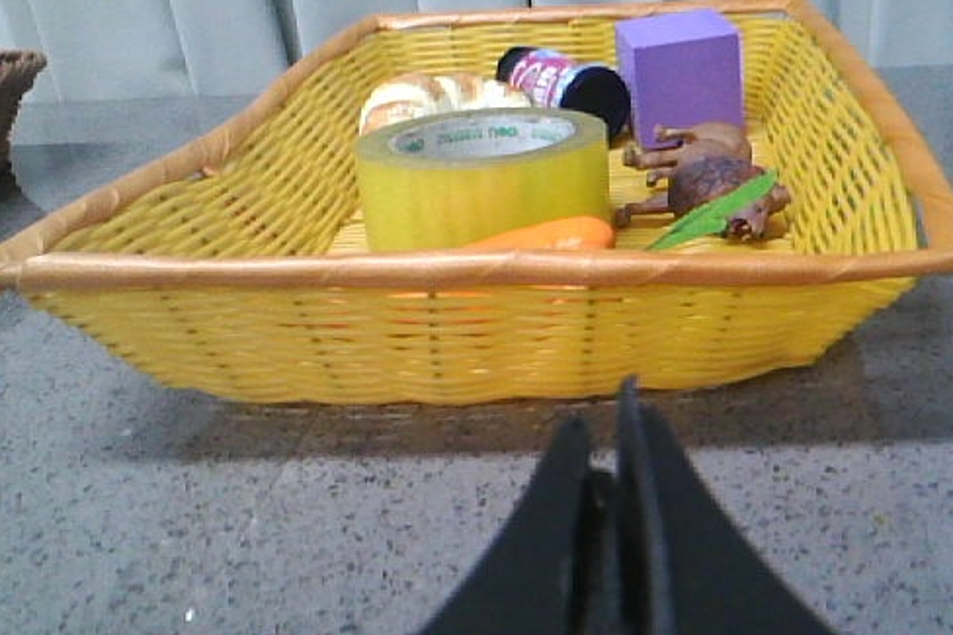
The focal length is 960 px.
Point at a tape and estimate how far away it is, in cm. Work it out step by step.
Position in the image: (446, 180)
Endpoints: (361, 190), (605, 162)
Apparent size = sqrt((605 - 361)**2 + (190 - 162)**2) = 246 px
Physical size ~ 10.1 cm
Depth = focal length * physical size / apparent size = 960 * 10.1 / 246 = 39.4 cm
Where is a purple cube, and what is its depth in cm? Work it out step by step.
Position in the image: (680, 61)
Endpoints: (627, 85), (741, 68)
Apparent size = sqrt((741 - 627)**2 + (85 - 68)**2) = 115 px
Physical size ~ 6.3 cm
Depth = focal length * physical size / apparent size = 960 * 6.3 / 115 = 52.6 cm
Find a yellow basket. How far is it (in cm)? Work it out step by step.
Position in the image: (219, 266)
Endpoints: (23, 230), (947, 182)
Apparent size = sqrt((947 - 23)**2 + (230 - 182)**2) = 925 px
Physical size ~ 28.9 cm
Depth = focal length * physical size / apparent size = 960 * 28.9 / 925 = 30.0 cm
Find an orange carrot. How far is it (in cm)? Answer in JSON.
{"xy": [580, 233], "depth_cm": 32.3}
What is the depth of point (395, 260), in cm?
27.5
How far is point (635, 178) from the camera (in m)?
0.509
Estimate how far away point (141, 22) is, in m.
0.773
